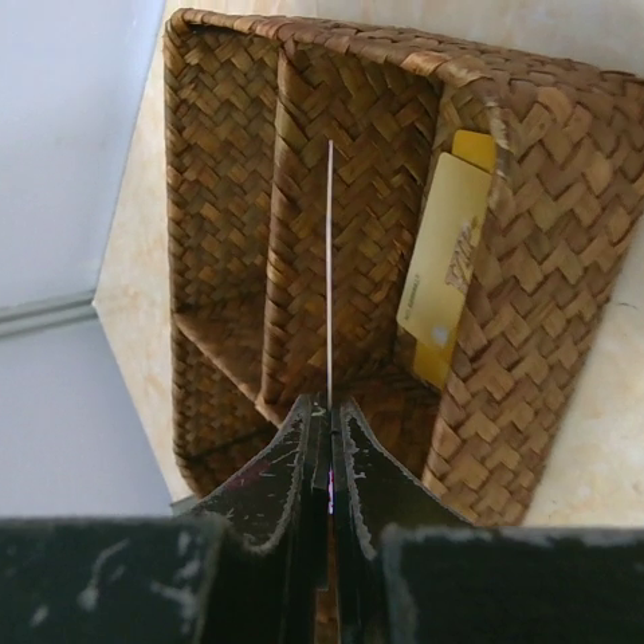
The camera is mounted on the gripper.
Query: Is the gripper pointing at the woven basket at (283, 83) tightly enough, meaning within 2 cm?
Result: No
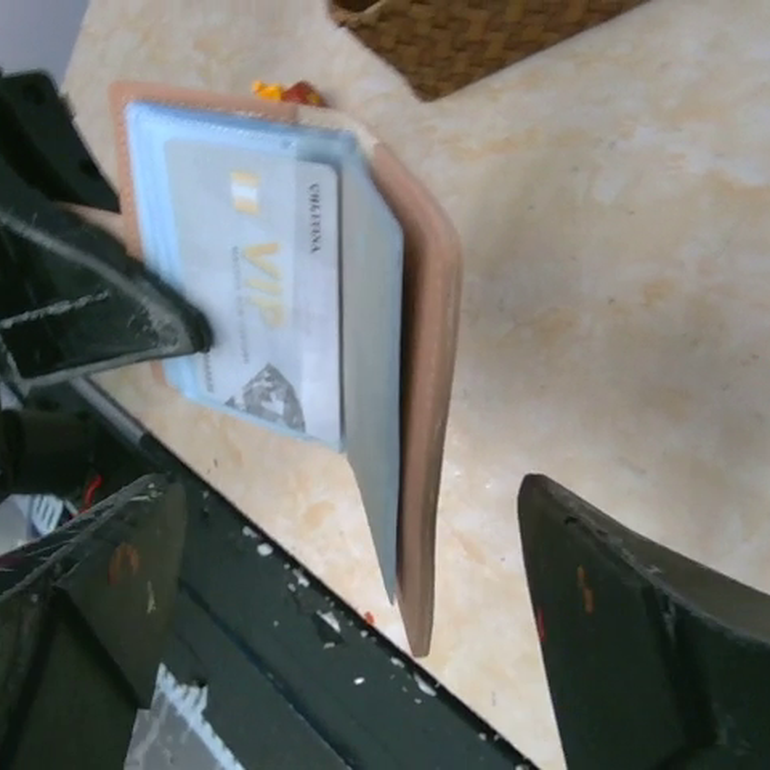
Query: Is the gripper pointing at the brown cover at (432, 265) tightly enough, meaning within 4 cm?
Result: No
